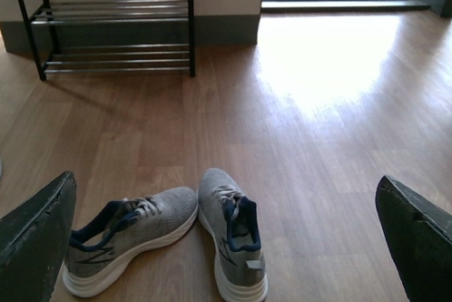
**Question:** In a list sorted by decreasing x-coordinate, would an object exactly at the image centre come before or after the dark sneaker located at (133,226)?
[A] before
[B] after
**Answer:** A

**Question:** Measured horizontally, which side edge of the photo is a shorter distance from the dark sneaker: left or right?
[A] left
[B] right
**Answer:** A

